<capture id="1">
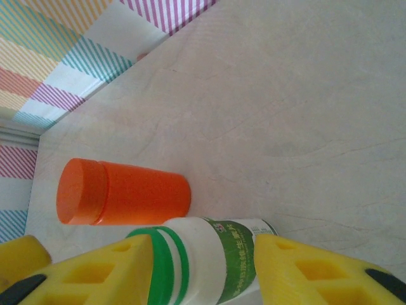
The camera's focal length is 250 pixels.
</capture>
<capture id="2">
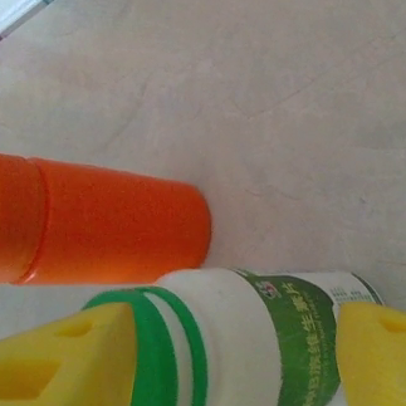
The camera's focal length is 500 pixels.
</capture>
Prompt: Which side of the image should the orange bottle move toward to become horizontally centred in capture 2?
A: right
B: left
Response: A

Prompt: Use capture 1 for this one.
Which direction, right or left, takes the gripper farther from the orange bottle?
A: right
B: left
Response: A

